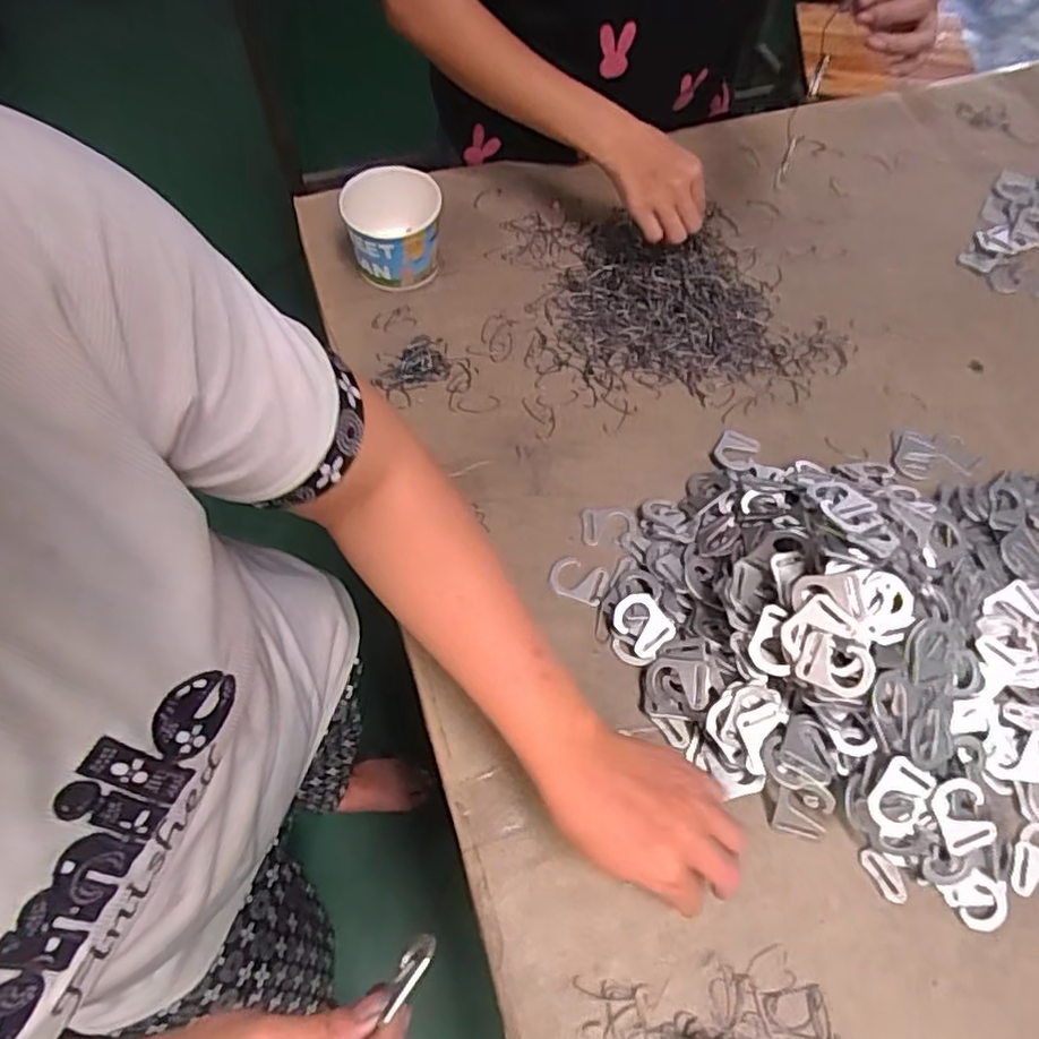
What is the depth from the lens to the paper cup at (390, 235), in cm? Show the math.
Opposite edges: (390, 165), (390, 291)
True span across the view ≈ 12.1 cm
Span in pixels = 291 - 165 = 126 px
Focal length ≈ 700 px
Distance from the camera = focal length * true span / span in pixels = 700 * 12.1 / 126 = 67.2 cm
